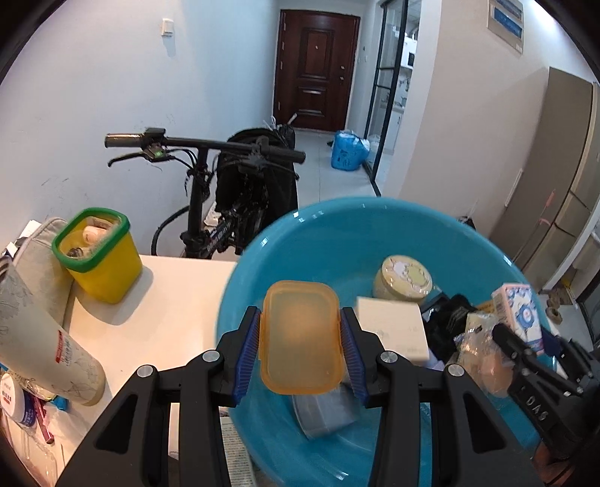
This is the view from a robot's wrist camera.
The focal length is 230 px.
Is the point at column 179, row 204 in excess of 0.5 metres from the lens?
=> yes
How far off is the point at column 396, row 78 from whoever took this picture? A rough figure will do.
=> approx. 1.43 metres
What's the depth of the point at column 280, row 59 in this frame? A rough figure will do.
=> approx. 2.56 metres
